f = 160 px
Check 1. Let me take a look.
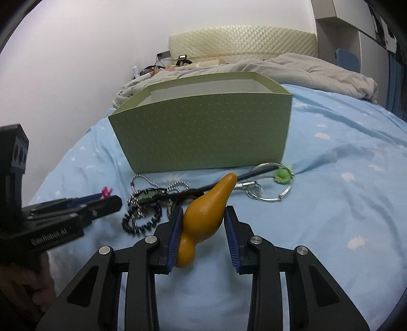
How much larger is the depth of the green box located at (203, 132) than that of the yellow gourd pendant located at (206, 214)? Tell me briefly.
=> 88mm farther.
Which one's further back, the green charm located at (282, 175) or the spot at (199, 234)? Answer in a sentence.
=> I'd go with the green charm located at (282, 175).
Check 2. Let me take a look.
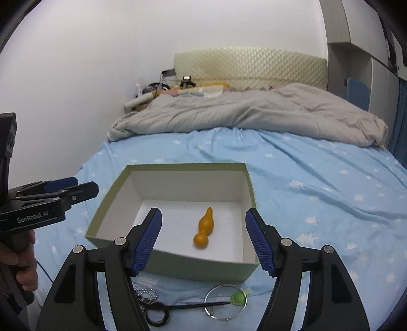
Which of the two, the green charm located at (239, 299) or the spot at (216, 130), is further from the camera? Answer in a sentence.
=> The spot at (216, 130) is further.
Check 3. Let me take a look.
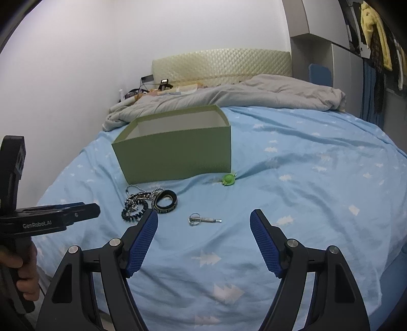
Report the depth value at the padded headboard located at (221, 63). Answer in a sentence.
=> It's 1499mm away.
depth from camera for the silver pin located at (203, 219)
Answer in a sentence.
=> The camera is 227mm from the silver pin located at (203, 219).
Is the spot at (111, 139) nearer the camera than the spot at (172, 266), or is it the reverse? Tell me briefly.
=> Going with the spot at (172, 266).
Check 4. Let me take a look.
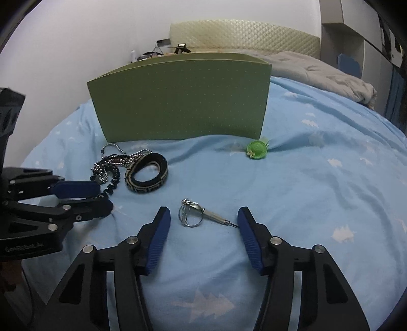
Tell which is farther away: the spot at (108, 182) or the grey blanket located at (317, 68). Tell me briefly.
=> The grey blanket located at (317, 68).
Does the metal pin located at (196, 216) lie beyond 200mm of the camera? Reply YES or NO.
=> NO
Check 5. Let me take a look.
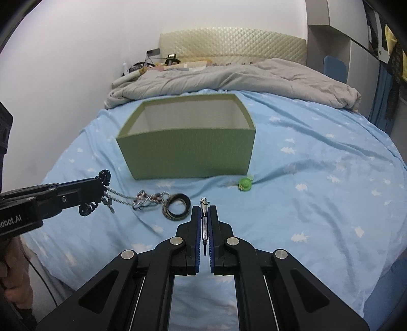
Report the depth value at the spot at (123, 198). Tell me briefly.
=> About 272mm from the camera.
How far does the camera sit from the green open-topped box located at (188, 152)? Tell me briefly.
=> Around 264mm.
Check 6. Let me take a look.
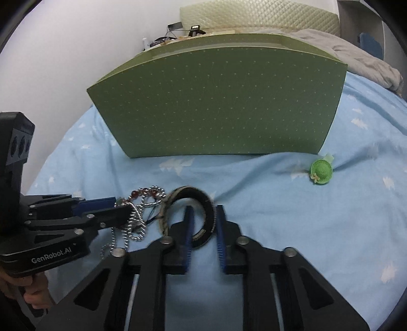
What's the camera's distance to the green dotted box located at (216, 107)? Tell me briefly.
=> About 120mm from the camera.
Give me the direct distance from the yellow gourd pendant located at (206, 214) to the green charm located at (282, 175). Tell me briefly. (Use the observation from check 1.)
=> Around 132mm.
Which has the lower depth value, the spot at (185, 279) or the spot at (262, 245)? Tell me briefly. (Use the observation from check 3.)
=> the spot at (262, 245)
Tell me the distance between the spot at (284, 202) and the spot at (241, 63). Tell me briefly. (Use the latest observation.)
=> Around 111mm, point to point.
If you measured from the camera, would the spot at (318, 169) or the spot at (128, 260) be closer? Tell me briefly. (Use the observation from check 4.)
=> The spot at (128, 260).
